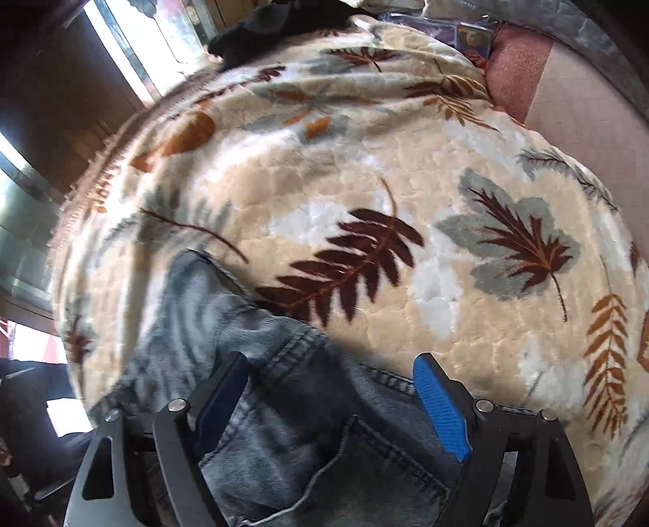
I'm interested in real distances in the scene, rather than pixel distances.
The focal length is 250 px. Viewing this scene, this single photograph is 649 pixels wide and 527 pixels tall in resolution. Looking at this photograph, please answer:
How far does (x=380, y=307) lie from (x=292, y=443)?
0.331 ft

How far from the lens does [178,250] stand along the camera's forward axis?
0.194 metres

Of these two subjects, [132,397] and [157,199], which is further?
[157,199]

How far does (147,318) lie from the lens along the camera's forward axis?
175 mm

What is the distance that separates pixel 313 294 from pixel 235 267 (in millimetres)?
66

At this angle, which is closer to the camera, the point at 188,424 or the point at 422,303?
the point at 188,424

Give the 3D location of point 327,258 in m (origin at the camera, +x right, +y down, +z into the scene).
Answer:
(-0.001, -0.019, 0.177)

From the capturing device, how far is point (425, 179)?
193 mm

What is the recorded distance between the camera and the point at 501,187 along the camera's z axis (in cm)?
18.3

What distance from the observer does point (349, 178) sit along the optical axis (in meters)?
0.197

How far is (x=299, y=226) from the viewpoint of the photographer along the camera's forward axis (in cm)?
18.7

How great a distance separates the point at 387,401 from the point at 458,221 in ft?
0.478

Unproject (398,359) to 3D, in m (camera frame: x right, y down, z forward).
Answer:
(0.044, 0.048, 0.150)

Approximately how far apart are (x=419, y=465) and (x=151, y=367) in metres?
0.184

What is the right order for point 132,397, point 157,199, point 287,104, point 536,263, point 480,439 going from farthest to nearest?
point 287,104
point 157,199
point 536,263
point 132,397
point 480,439

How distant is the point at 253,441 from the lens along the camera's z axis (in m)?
0.103

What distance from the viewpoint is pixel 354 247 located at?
178 mm

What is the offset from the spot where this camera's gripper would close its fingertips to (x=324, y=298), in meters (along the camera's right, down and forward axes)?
(-0.004, -0.027, 0.040)

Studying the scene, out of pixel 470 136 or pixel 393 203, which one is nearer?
pixel 393 203

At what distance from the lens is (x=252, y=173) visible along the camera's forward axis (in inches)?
7.81

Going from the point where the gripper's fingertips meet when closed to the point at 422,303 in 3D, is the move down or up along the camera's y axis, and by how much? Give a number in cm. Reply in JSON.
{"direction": "up", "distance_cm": 2.5}

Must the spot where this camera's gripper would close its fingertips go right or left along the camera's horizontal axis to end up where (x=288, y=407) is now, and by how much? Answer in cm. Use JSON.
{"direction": "left", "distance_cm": 2.1}

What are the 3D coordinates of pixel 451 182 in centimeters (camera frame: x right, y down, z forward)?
(10.9, -9.2, 18.9)

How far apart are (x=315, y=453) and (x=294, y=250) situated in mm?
136

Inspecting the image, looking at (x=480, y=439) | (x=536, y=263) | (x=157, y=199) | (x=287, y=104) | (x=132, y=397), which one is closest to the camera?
(x=480, y=439)

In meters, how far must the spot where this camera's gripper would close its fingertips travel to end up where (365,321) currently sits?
0.041

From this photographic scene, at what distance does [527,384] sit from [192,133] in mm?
405
